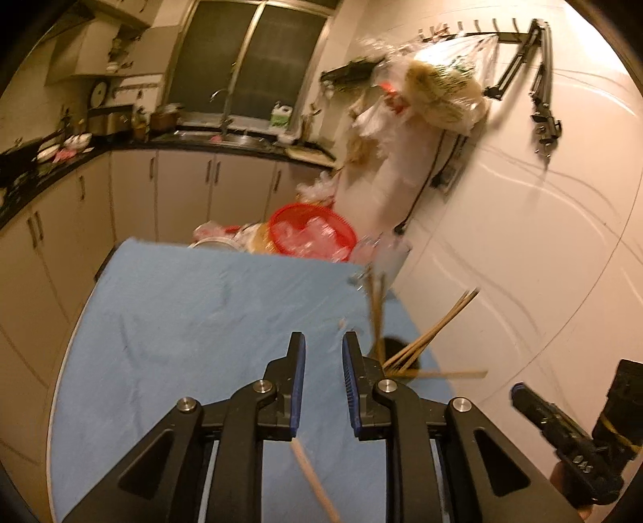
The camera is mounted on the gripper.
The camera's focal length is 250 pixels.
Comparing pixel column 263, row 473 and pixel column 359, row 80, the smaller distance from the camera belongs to pixel column 263, row 473.
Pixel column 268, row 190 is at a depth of 139.5 centimeters.
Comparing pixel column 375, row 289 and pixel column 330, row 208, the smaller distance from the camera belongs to pixel column 375, row 289.
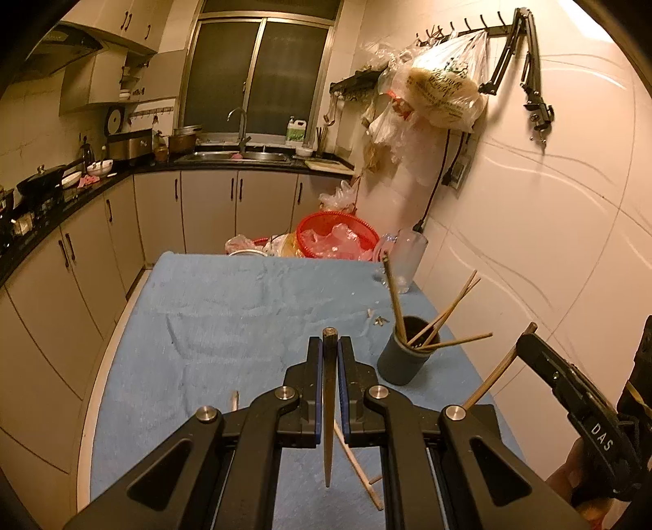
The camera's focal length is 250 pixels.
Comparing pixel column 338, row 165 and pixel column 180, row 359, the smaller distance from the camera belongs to pixel column 180, row 359.
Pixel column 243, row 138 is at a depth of 157.3 centimeters.
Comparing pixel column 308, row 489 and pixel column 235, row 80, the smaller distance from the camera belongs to pixel column 308, row 489.
